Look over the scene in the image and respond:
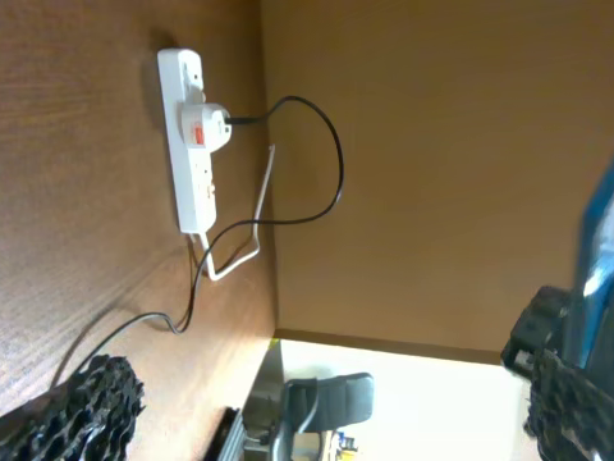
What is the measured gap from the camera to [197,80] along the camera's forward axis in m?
0.477

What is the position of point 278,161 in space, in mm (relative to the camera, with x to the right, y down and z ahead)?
(-59, -143, 879)

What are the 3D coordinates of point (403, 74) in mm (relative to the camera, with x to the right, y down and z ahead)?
(180, -289, 761)

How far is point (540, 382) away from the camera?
0.293 ft

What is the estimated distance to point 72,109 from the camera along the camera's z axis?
0.330m

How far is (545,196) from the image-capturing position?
76.9 cm

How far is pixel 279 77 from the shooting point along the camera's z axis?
2.693ft

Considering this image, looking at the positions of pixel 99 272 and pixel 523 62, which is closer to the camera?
pixel 99 272

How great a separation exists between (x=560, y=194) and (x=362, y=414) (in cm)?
248.2

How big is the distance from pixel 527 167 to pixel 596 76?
0.617 ft

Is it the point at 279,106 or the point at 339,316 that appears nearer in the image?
the point at 279,106

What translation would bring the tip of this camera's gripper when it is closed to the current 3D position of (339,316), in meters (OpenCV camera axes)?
(0.072, 0.169, 0.879)

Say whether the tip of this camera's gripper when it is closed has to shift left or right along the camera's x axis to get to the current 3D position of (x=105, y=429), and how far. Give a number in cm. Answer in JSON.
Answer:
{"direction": "left", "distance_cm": 4.7}

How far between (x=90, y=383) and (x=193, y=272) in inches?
18.79

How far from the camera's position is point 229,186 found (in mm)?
657

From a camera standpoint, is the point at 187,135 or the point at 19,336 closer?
the point at 19,336

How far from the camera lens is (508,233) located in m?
0.809

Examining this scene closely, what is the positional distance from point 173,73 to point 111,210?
0.163 meters

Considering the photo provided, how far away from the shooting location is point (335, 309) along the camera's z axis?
96.9 centimetres

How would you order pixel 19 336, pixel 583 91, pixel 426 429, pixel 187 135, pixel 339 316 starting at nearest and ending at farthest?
pixel 19 336, pixel 187 135, pixel 583 91, pixel 339 316, pixel 426 429

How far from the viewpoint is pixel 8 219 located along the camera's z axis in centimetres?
27.9

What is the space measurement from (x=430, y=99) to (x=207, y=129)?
0.483 m

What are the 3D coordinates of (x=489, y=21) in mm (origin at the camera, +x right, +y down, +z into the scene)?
(318, -366, 700)

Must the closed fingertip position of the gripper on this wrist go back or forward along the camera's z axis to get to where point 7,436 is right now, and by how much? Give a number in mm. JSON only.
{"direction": "back", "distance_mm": 31}

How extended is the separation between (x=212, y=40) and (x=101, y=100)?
10.47 inches

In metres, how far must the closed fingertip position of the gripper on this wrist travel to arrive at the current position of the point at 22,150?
0.288

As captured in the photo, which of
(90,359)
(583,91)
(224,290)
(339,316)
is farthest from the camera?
(339,316)
